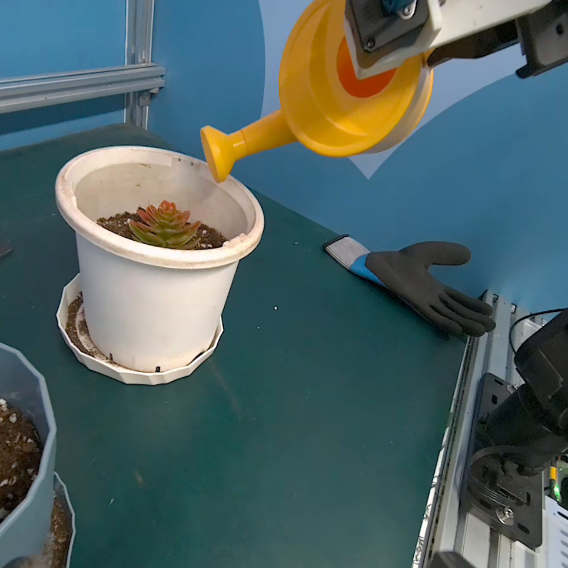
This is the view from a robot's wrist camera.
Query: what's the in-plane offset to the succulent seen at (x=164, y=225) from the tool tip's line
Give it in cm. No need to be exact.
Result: left 6 centimetres / up 2 centimetres
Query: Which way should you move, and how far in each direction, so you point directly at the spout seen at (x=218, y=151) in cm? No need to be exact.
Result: left 2 centimetres / up 7 centimetres
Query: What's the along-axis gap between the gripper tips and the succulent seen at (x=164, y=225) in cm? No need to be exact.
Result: 27 centimetres
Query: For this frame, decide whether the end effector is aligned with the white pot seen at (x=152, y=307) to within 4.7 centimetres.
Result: no
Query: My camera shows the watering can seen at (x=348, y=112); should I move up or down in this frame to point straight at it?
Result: up
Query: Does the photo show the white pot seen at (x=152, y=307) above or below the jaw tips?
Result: above
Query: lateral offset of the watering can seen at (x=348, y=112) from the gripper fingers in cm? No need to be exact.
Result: right 7 centimetres
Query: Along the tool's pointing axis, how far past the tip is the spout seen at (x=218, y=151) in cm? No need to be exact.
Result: 29 centimetres
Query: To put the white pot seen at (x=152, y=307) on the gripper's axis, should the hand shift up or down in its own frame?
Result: down
